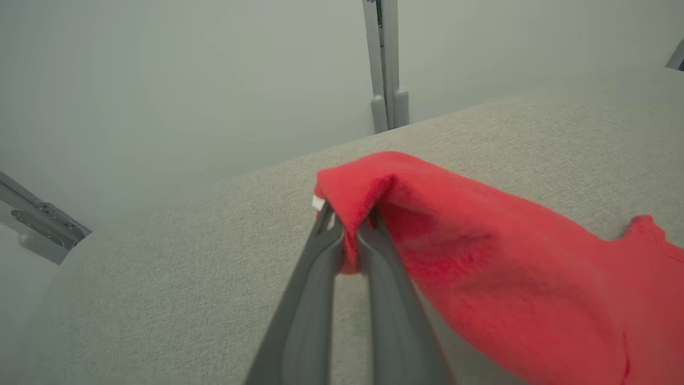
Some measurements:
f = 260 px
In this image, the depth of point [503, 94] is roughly 0.808m.
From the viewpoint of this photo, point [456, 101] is 0.797m away.
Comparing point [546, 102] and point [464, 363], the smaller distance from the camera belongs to point [464, 363].
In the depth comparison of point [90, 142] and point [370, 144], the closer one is point [370, 144].
